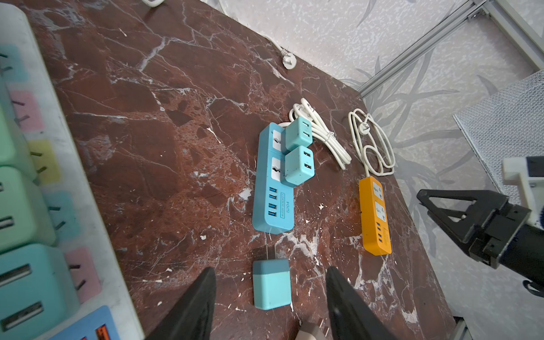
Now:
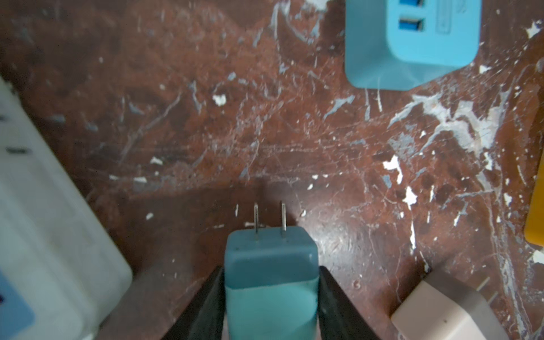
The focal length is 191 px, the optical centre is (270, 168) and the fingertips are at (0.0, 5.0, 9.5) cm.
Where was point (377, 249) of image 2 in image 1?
[276, 313]
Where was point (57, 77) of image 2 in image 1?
[129, 229]
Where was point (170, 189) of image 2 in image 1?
[174, 285]
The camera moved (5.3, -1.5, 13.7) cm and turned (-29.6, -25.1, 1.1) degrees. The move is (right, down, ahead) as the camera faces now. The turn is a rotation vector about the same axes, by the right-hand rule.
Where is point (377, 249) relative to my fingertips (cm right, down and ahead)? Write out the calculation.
Same point in image 1: (276, 313)
Lens distortion: small, but non-square pixels can throw off triangulation
Estimated depth ≈ 12.0 cm
Right of the camera ≈ 6.7 cm
Down from the camera ≈ 4.7 cm
From the fingertips = (right, down, depth) − fingertips = (6.7, 4.7, 12.0) − (0.0, 5.0, 9.5) = (6.7, -0.3, 2.5) cm
Between the fingers? no
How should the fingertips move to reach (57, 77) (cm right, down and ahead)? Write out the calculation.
Same point in image 1: (129, 229)
Lens distortion: small
With the camera's turn undone = (129, 229) rotated by (29.6, 25.1, -1.1) degrees = (235, 126)
Disparity in x = 235 − 57 = 178 px
Pixels from centre = 235 − 270 = -35 px
Depth = (focal length × move right − pixels from centre × move ahead) ÷ disparity = (191 × 5.3 − (-35) × 13.7) ÷ 178 = (1012.3 − (-479.5)) ÷ 178 = 1491.8 ÷ 178 = 8.4 cm
Right of the camera ≈ -9.4 cm
Down from the camera ≈ -3.8 cm
From the fingertips = (right, down, depth) − fingertips = (-9.4, -3.8, 8.4) − (0.0, 5.0, 9.5) = (-9.4, -8.8, -1.1) cm
Between the fingers? no
